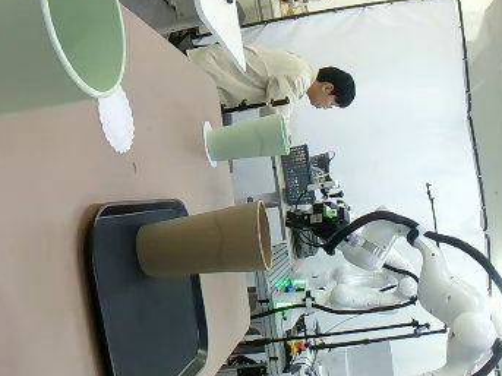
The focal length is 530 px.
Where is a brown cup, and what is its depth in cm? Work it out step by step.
Position in the image: (227, 239)
Edges: (200, 214), (206, 272)
Size in pixels = sqrt((206 - 200)**2 + (272 - 214)**2) = 58 px
True size ~ 6.9 cm
Distance from the camera = focal length * true size / size in pixels = 530 * 6.9 / 58 = 63.1 cm
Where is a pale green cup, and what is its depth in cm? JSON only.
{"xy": [28, 37], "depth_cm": 19.8}
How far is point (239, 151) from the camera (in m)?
1.08
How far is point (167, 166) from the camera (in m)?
0.82
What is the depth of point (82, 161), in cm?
54.2
